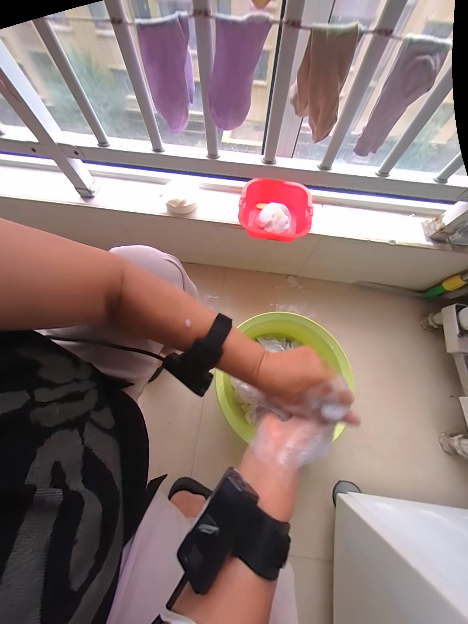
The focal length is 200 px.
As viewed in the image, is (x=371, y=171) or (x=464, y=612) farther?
(x=371, y=171)

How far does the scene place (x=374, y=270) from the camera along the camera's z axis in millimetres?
678

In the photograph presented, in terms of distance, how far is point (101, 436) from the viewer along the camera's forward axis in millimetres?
197

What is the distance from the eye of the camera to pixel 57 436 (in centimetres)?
16.4

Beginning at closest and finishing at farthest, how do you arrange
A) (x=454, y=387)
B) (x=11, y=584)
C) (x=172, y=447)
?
1. (x=11, y=584)
2. (x=172, y=447)
3. (x=454, y=387)

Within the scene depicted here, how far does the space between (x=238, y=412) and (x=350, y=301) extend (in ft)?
1.829

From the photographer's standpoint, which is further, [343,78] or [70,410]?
[343,78]

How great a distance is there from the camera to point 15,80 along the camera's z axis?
37.0 centimetres

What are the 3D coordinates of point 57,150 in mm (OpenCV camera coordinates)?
(-415, -379, 476)

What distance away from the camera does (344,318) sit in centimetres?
73.6

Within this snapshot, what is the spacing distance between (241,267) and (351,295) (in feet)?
1.379

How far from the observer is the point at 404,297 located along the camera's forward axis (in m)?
0.749

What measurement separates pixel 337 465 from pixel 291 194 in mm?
769

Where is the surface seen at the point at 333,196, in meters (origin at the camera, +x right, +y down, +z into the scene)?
(0.290, -0.335, 0.590)

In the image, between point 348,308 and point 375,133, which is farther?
point 348,308

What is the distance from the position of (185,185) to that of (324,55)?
0.428 m

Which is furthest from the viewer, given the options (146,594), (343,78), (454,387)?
(454,387)

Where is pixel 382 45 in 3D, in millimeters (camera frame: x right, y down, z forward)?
(207, -371, 282)

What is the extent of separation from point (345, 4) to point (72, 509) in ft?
2.411

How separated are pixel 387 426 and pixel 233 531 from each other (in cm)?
67.5

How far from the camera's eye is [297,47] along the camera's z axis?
29.1cm

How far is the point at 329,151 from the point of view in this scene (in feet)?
1.357

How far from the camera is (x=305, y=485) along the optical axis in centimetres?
57.4
